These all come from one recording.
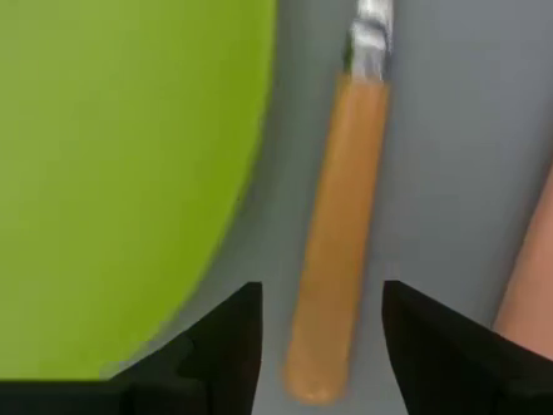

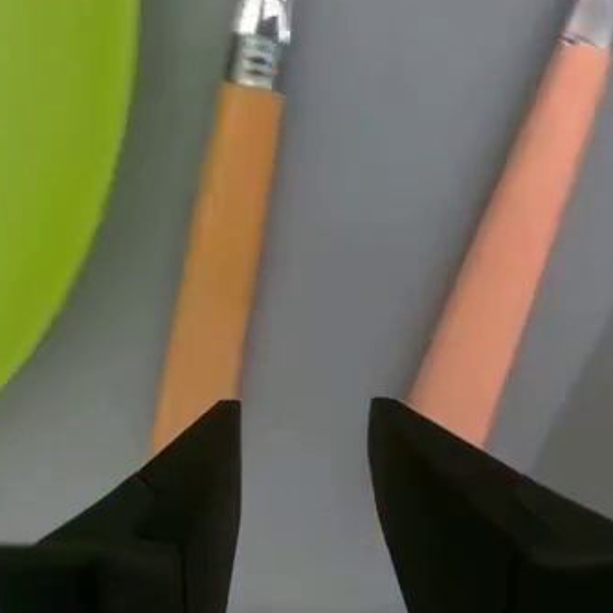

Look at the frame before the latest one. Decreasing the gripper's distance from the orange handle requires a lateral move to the right.
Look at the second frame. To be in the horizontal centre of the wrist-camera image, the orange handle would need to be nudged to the left.
